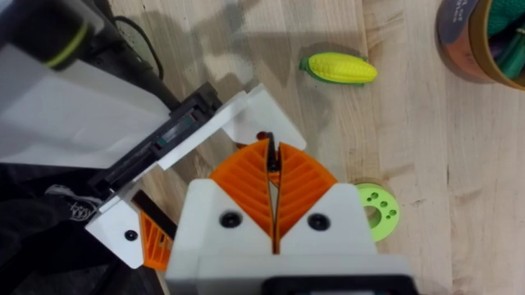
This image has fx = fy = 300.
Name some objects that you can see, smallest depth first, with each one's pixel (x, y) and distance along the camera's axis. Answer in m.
- yellow toy corn: [329, 67], 0.332 m
- green plastic ring: [385, 218], 0.402 m

